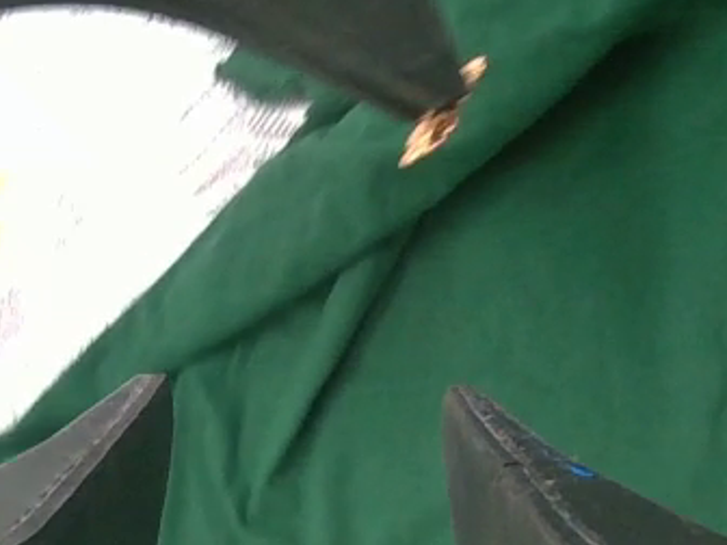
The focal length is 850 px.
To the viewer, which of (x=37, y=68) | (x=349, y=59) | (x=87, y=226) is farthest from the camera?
(x=37, y=68)

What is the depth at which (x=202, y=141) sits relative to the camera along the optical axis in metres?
0.47

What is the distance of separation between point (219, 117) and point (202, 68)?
39 mm

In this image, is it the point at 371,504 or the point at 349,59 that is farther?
the point at 371,504

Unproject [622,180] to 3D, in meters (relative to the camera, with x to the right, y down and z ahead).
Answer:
(0.104, -0.037, 0.349)

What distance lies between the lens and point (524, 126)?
34.3 centimetres

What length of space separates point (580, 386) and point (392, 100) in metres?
0.16

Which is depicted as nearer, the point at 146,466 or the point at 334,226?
the point at 146,466

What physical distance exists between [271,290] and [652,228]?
0.16m

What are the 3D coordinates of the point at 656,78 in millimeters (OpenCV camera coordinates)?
(119, -79, 355)

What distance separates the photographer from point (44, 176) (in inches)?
20.35

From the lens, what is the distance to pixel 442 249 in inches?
14.65

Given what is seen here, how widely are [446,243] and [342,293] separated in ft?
0.16

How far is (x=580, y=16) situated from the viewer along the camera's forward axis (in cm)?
32.4

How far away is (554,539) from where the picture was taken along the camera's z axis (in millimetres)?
84

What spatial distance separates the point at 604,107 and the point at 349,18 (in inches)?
7.36

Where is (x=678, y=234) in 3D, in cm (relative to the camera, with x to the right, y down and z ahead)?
(12.0, -1.4, 33.2)

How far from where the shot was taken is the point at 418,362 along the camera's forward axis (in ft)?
1.18

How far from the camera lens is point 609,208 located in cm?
34.7

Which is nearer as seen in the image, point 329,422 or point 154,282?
point 329,422

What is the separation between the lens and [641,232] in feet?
1.11

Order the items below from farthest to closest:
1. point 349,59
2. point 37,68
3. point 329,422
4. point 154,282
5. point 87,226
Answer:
point 37,68
point 87,226
point 154,282
point 329,422
point 349,59

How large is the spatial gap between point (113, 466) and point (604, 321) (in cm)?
25.7
